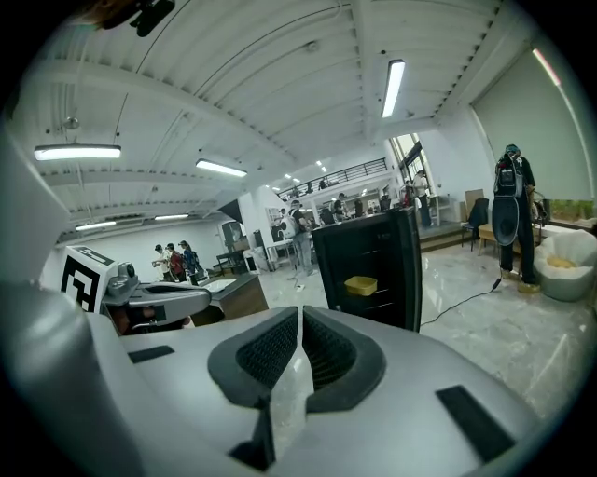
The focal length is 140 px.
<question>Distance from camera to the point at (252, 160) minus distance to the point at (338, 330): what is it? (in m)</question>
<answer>2.9</answer>
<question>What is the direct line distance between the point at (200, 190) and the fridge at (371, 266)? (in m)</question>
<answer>4.5</answer>
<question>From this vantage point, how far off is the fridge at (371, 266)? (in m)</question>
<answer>0.7</answer>
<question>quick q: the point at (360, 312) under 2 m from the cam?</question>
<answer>Yes</answer>
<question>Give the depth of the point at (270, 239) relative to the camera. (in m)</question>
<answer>4.1</answer>
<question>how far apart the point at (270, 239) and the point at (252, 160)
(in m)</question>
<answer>2.2</answer>
